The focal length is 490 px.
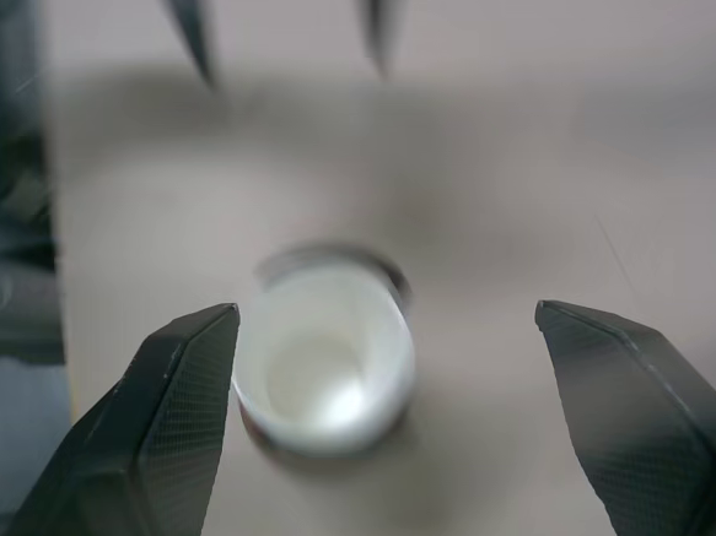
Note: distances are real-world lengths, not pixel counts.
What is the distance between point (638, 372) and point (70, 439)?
3.09 inches

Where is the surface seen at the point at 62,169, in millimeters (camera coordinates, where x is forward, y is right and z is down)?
(353, -222, -74)

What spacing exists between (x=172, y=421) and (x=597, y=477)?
6.8cm

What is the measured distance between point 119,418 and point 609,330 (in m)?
0.074

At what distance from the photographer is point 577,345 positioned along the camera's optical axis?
0.088 metres

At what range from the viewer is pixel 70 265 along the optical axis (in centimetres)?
32.8

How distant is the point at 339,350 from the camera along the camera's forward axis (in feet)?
0.985

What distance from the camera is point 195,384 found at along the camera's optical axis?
0.249 ft

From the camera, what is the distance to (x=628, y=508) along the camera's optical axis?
0.240 feet

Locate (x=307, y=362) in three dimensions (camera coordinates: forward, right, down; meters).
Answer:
(0.297, -0.031, 0.058)

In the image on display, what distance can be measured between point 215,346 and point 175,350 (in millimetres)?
15

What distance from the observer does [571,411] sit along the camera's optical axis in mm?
89

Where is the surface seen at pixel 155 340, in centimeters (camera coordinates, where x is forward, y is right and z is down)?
(7.6, -3.2, 1.2)

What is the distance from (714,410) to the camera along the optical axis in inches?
2.49

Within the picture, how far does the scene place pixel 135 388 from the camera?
0.065 m

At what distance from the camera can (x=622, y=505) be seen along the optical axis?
74mm
